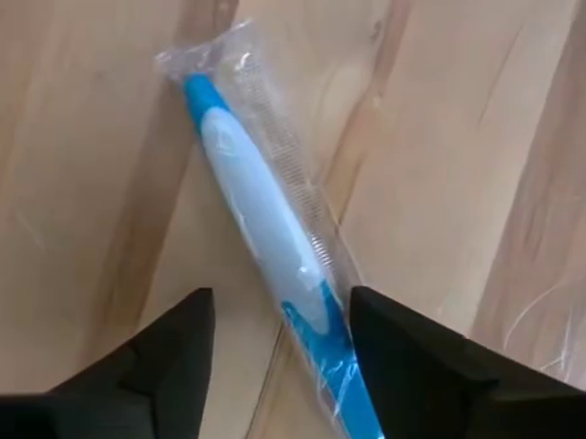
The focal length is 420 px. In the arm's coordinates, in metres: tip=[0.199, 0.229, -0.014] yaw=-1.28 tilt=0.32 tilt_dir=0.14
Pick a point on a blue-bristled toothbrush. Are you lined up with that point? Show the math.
Blue-bristled toothbrush: at (267, 220)
Going straight down, the gripper lands at: (288, 301)
Error right in the picture ≈ -0.006 m
Error up in the picture ≈ 0.021 m
Picture right, in the arm's axes = (cos(yaw), sin(yaw)) = (cos(-1.28), sin(-1.28)) = (0.287, -0.958)
Picture up, in the arm's axes = (-sin(yaw), cos(yaw)) = (0.958, 0.287)
Move = error right × picture right + error up × picture up = -0.006 × (0.287, -0.958) + 0.021 × (0.958, 0.287) = (0.018, 0.012) m
Target = tip + move = (0.199, 0.229) + (0.018, 0.012) = (0.217, 0.241) m
Length of the move = √(0.018² + 0.012²) = 0.022 m
Lined up (within 0.02 m)? 0.022 ≥ 0.02, so no
